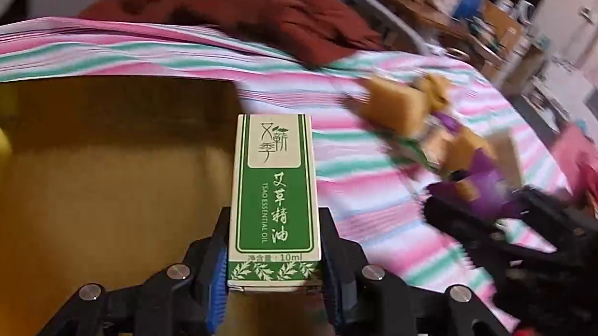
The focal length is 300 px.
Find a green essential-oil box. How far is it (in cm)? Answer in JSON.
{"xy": [274, 200], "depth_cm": 9.9}
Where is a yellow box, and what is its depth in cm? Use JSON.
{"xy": [88, 186], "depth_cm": 20.4}
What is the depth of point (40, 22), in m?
0.31
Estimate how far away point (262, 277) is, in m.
0.08
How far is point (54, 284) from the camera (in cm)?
14.4
